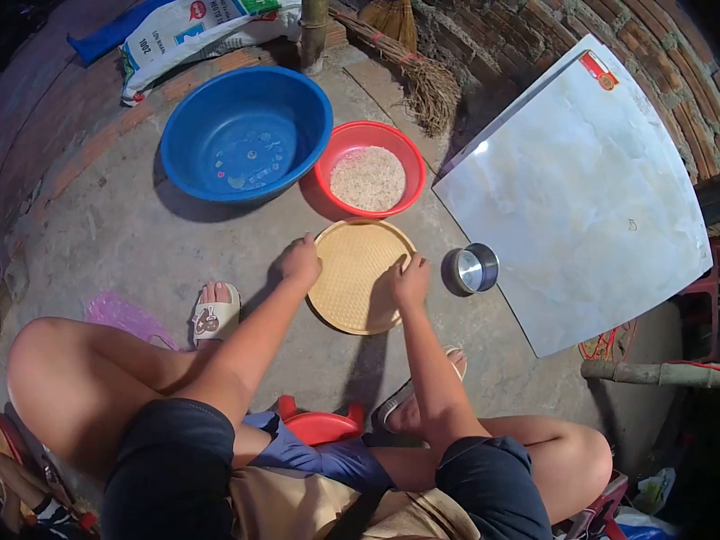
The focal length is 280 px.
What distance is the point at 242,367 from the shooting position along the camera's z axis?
31.9 cm

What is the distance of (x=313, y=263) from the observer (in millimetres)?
534

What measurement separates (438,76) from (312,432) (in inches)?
37.82

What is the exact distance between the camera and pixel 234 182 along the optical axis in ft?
2.061

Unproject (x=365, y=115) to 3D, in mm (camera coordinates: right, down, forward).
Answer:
(22, -454, 725)

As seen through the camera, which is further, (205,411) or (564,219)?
(564,219)

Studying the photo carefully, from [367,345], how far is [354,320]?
0.069 meters

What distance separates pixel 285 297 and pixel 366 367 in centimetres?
28.2

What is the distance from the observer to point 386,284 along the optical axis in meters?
0.637

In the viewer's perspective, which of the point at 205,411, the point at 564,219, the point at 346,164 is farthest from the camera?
the point at 346,164

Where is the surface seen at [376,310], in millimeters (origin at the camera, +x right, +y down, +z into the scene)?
(38, 91, 625)

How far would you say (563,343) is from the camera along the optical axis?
613mm

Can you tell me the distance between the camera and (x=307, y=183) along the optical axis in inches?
26.28

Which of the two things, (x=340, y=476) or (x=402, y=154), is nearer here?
(x=340, y=476)

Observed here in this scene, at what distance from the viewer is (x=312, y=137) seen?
2.052 feet

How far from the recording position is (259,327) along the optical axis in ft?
1.235

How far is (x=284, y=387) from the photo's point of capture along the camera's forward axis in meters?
0.584

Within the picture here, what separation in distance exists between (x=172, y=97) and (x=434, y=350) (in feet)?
3.040

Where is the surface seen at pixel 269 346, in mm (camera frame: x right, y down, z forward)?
(-130, 111, 375)

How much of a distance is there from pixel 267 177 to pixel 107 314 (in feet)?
1.856

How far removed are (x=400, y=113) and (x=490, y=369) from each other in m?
0.775

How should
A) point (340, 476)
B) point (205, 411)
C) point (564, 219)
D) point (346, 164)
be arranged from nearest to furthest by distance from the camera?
1. point (205, 411)
2. point (340, 476)
3. point (564, 219)
4. point (346, 164)

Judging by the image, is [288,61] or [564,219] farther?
[288,61]
